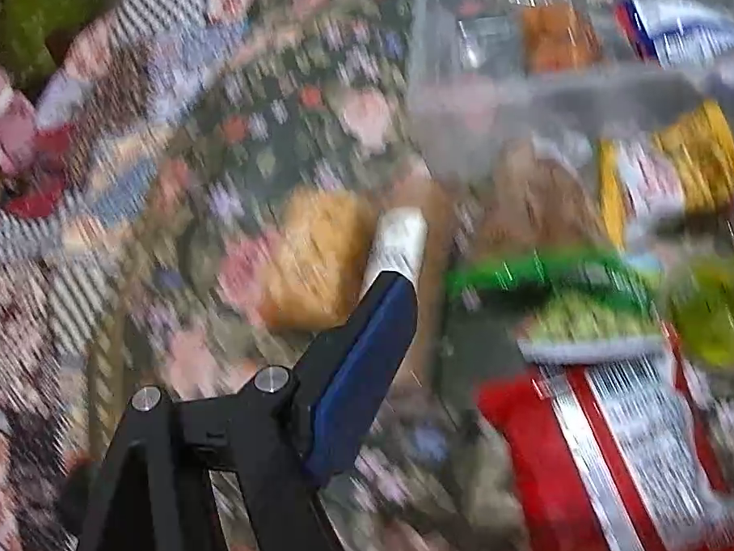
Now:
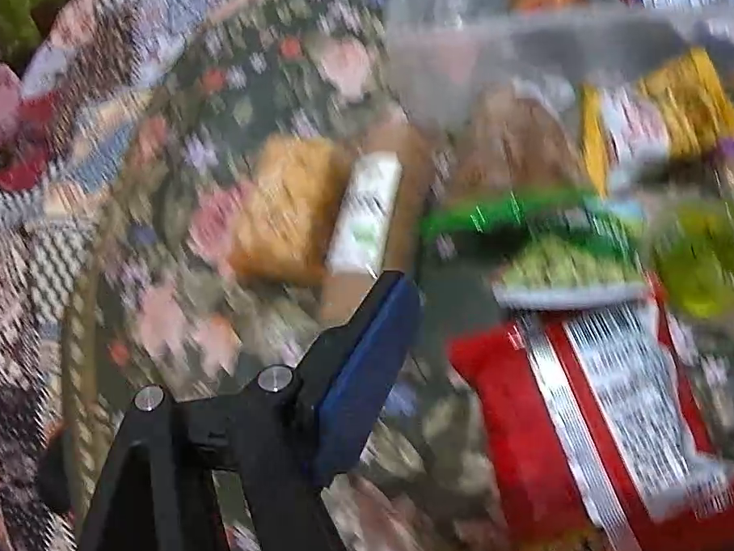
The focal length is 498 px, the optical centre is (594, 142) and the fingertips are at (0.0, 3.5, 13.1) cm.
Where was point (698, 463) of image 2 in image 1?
[711, 502]
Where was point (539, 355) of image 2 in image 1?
[563, 403]
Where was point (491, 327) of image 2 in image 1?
[517, 376]
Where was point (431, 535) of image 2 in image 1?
out of view
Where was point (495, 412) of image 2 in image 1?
[522, 456]
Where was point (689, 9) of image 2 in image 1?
[701, 60]
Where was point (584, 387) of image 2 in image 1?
[606, 434]
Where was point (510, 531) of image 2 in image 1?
out of view
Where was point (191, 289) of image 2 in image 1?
[222, 335]
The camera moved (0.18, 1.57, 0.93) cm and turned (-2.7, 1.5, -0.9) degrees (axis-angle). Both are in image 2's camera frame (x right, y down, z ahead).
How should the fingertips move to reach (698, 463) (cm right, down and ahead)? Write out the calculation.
Match in image 1: (711, 502)
Lens distortion: too large to triangulate
Estimated depth ≈ 12.6 cm
Right of the camera ≈ 3.1 cm
Down from the camera ≈ 9.7 cm
From the fingertips = (right, down, depth) - fingertips = (3.1, 9.7, 12.6) - (0.0, 3.5, 13.1) = (3.1, 6.2, -0.5) cm
Would closing now pinch that exact spot? no
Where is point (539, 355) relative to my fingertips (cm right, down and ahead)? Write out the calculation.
Match in image 1: (563, 403)
Lens distortion: too large to triangulate
Estimated depth ≈ 16.3 cm
Right of the camera ≈ -1.9 cm
Down from the camera ≈ 7.5 cm
From the fingertips = (right, down, depth) - fingertips = (-1.9, 7.5, 16.3) - (0.0, 3.5, 13.1) = (-1.9, 4.0, 3.2) cm
Would closing now pinch that exact spot? no
